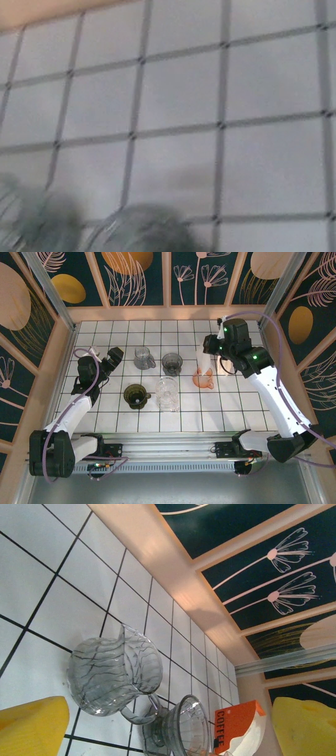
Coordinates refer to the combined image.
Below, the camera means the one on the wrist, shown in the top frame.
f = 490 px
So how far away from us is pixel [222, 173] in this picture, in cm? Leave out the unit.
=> 47.5
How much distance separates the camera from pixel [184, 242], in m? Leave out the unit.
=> 0.380
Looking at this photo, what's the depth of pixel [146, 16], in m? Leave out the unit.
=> 0.616
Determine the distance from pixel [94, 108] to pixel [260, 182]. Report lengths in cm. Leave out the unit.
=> 22.2
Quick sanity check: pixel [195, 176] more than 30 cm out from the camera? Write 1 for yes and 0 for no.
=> 1
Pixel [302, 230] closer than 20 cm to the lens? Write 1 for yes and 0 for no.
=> 0
